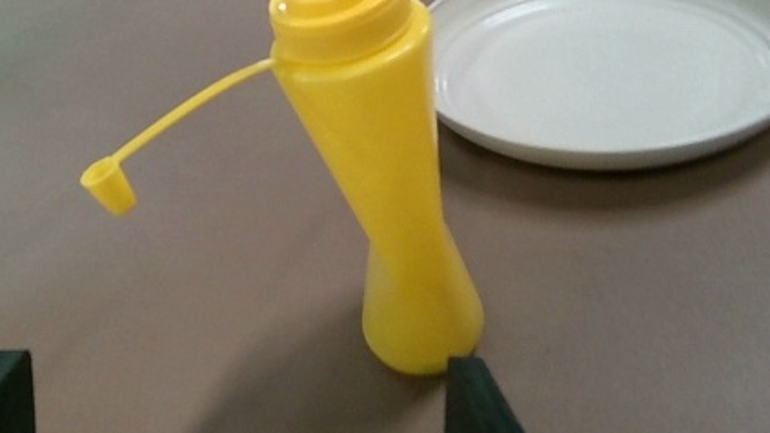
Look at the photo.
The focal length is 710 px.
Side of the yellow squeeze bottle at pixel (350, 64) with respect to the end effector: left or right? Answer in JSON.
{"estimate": "right"}

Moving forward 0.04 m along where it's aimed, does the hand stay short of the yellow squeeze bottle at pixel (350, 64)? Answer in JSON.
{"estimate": false}

